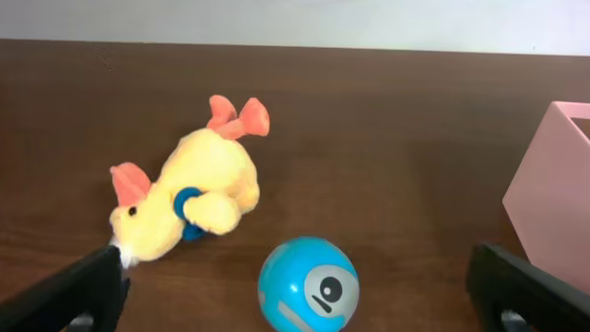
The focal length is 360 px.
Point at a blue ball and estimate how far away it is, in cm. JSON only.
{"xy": [307, 275], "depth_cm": 19.0}
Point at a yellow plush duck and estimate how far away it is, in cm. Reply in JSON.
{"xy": [203, 192], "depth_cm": 25.9}
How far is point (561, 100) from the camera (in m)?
0.468
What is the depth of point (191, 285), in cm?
24.6
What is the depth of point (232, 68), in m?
0.527
